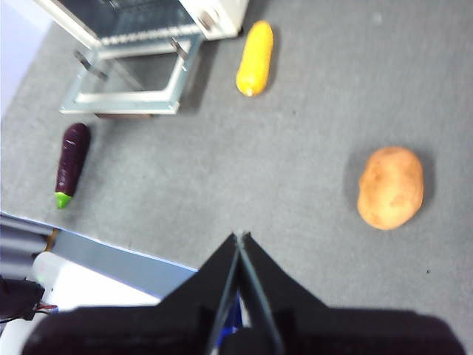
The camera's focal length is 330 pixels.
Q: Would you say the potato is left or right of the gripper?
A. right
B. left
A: A
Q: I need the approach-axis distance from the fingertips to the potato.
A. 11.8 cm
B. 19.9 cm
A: B
